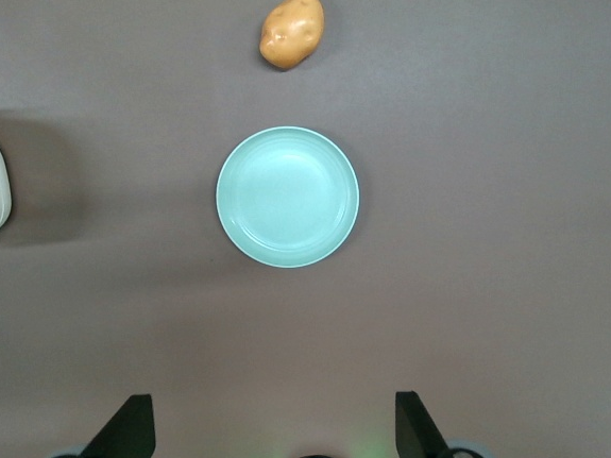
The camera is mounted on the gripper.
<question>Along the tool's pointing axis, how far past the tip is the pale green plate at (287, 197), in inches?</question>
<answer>17.3</answer>
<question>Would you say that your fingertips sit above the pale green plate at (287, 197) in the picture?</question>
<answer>no</answer>
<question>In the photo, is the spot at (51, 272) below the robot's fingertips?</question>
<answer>no</answer>
